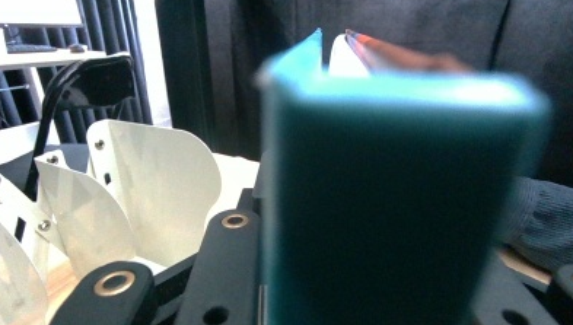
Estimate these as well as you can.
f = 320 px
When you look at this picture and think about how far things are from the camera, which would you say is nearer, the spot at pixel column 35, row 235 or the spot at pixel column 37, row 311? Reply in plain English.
The spot at pixel column 37, row 311 is the nearer one.

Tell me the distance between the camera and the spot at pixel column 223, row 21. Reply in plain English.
Close to 58.1 inches.

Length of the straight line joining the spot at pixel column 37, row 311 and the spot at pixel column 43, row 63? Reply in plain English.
Estimated: 56.4 inches.

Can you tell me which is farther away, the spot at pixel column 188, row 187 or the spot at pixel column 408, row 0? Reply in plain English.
The spot at pixel column 408, row 0 sits farther back.

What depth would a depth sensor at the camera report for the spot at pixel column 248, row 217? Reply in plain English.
3.3 inches from the camera.

